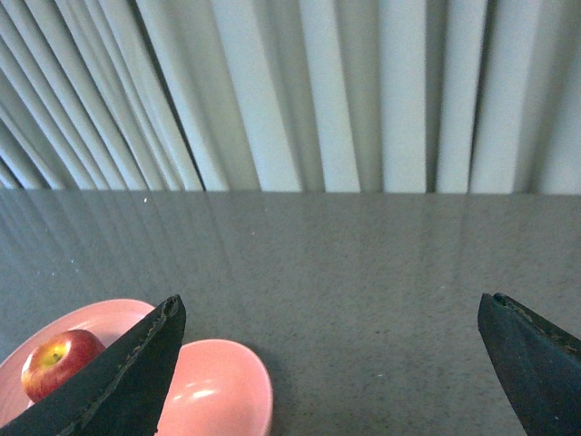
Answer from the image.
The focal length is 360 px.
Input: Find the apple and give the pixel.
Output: [56, 361]
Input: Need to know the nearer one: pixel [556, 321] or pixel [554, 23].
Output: Pixel [556, 321]
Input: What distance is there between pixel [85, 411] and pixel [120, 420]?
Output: 0.4 inches
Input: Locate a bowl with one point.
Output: [219, 391]
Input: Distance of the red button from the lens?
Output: Not found
